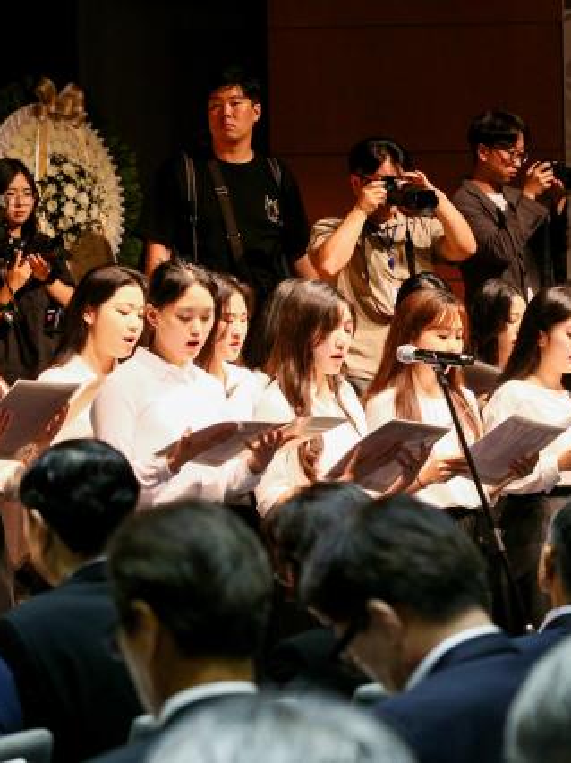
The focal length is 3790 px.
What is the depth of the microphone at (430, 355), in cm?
976.5
